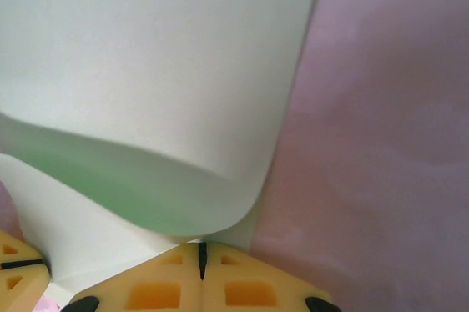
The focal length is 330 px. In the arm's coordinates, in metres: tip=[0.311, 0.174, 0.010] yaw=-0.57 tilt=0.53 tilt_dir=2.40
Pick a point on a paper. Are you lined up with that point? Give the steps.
Paper: pixel (138, 54)
Going straight down, the gripper lands at: (206, 258)
Gap right in the picture ≈ -0.020 m
Gap up in the picture ≈ 0.056 m
Picture right, in the arm's axes = (cos(yaw), sin(yaw)) = (cos(-0.57), sin(-0.57)) = (0.842, -0.540)
Picture up, in the arm's axes = (-sin(yaw), cos(yaw)) = (0.540, 0.842)
Move = gap right × picture right + gap up × picture up = -0.020 × (0.842, -0.540) + 0.056 × (0.540, 0.842) = (0.013, 0.058) m
Target = tip + move = (0.311, 0.174) + (0.013, 0.058) = (0.324, 0.232) m
Distance to move = √(0.013² + 0.058²) = 0.059 m
Lined up (within 0.02 m)? 0.059 ≥ 0.02, so no
